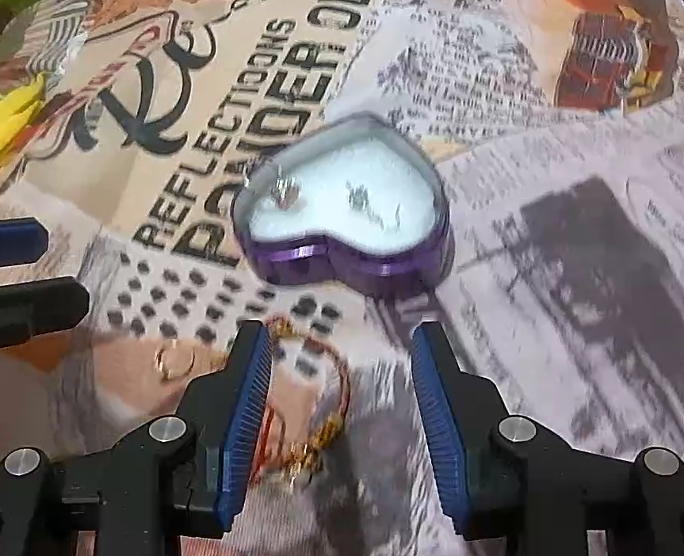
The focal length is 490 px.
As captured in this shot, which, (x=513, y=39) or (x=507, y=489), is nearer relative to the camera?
(x=507, y=489)

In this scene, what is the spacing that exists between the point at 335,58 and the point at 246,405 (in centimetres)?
29.0

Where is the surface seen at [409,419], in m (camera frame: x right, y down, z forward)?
(0.026, 0.054, 0.181)

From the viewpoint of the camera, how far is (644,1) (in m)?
0.43

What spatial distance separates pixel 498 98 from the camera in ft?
1.00

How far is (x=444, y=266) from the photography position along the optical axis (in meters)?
0.22

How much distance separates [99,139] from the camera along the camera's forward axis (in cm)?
29.6

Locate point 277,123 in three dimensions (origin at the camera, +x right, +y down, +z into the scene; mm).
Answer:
(-41, -98, 299)

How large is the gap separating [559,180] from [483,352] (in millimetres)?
111

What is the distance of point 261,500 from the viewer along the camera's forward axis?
6.84 inches

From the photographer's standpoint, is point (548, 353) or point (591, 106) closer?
point (548, 353)

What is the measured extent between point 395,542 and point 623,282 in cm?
14.8

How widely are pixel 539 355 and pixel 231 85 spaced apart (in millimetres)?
267

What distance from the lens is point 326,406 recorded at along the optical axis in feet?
0.63

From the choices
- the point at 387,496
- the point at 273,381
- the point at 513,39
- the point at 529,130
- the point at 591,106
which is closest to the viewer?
the point at 387,496

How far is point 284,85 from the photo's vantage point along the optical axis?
314 mm

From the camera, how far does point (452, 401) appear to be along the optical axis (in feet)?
0.28

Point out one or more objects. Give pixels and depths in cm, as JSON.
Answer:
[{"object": "purple heart-shaped tin", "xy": [351, 249], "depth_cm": 20.3}]
